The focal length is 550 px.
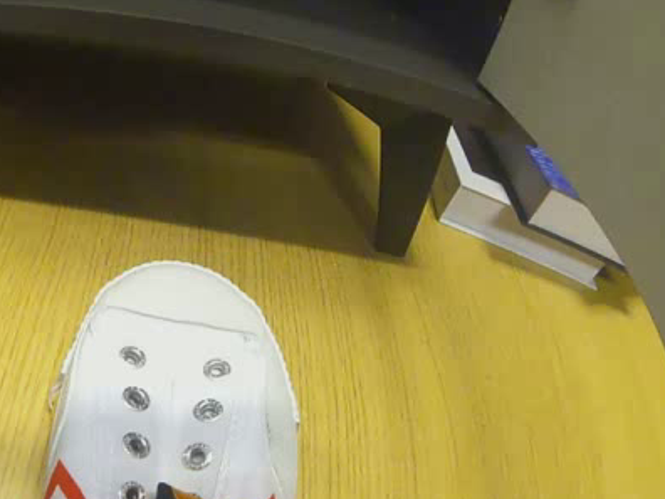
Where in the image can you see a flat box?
(521, 199)

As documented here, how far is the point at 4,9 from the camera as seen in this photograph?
0.15 m

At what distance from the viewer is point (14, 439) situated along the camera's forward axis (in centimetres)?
15.5

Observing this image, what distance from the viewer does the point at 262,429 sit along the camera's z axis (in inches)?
6.36

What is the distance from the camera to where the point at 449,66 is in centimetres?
25.7

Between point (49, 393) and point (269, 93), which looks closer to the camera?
point (49, 393)

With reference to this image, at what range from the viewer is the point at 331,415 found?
229mm

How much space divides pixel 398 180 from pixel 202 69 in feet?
0.70

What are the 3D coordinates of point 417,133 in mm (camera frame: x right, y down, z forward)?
(52, -69, 291)

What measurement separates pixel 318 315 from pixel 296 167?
0.13m

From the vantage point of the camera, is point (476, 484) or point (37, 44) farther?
point (37, 44)

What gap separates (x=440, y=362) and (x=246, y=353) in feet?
0.48

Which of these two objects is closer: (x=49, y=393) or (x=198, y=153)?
(x=49, y=393)

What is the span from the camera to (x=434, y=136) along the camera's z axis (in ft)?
0.95

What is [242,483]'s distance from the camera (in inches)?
5.80

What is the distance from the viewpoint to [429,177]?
304 millimetres

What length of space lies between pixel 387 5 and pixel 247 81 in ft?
0.52

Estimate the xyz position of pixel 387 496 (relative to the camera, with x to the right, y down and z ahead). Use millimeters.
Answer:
(36, 114, 213)
